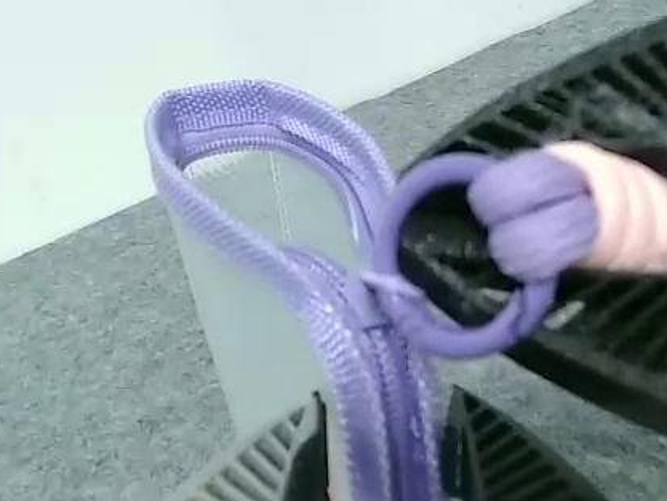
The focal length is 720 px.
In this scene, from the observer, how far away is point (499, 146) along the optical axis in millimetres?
96

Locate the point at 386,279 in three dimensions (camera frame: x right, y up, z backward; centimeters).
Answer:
(0.7, -0.4, -9.6)

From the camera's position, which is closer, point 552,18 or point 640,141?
point 640,141

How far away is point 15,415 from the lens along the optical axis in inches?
16.05

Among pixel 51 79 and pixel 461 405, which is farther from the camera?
pixel 51 79

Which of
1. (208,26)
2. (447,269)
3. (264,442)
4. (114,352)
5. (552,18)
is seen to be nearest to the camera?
(447,269)

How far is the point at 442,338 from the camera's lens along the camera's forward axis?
0.092 m

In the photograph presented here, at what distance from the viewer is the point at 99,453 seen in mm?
375

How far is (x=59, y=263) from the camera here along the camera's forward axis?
0.519m

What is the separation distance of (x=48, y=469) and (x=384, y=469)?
304 mm

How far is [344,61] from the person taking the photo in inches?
23.76

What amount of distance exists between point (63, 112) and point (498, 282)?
47.7 centimetres

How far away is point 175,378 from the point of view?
409 mm

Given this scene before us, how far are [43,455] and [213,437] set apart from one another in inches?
3.51

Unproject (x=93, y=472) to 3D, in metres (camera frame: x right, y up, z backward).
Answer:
(-0.120, -0.112, -0.366)

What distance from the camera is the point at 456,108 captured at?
60.4cm

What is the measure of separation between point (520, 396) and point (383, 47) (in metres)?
0.359
